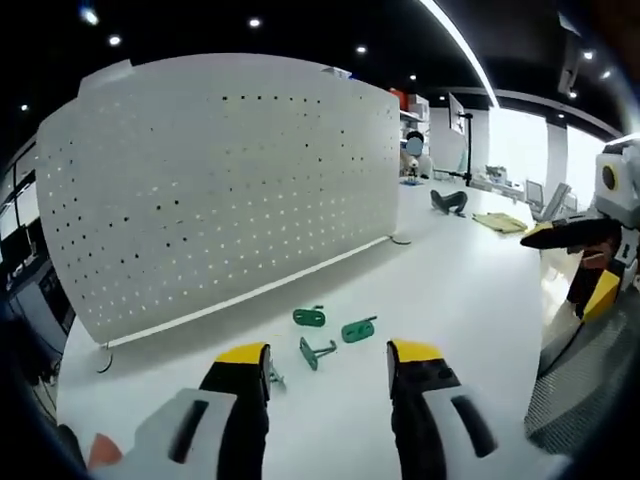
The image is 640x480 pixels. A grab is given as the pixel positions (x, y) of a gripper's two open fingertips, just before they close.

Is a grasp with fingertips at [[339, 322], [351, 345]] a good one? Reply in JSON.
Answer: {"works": false, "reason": "slips"}

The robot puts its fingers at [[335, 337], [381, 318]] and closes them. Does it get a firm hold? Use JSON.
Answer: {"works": true}

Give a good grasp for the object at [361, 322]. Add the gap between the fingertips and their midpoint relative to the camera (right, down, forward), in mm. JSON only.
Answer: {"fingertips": [[333, 342], [385, 316]], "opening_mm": 86, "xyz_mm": [47, 111, 262]}

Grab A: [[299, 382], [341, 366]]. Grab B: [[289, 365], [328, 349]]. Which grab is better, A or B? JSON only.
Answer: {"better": "B", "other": "misses"}

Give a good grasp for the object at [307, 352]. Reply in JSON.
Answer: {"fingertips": [[298, 361], [319, 351]]}

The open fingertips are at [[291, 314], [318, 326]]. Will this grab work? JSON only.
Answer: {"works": false, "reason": "slips"}

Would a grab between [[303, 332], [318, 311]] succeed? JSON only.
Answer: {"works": true}

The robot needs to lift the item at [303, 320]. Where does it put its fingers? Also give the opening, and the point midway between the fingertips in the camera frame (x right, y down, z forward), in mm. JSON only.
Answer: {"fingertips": [[281, 319], [338, 322]], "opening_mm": 80, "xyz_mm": [-22, 104, 276]}

